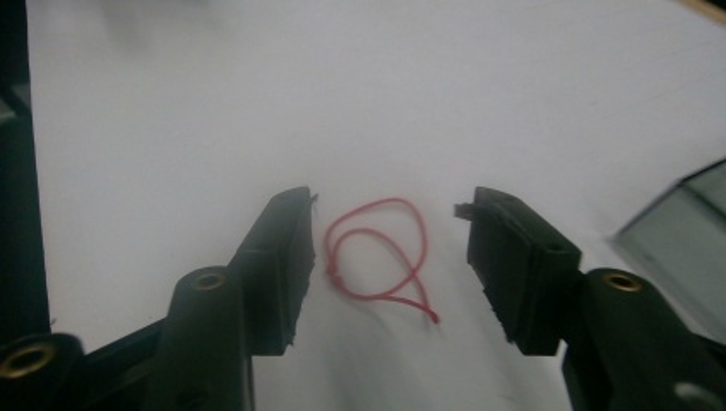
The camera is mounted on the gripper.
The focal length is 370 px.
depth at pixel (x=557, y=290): 2.9 in
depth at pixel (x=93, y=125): 7.3 in
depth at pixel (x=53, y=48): 8.6 in
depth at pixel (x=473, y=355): 5.4 in
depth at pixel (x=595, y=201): 7.6 in
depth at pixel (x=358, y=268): 6.1 in
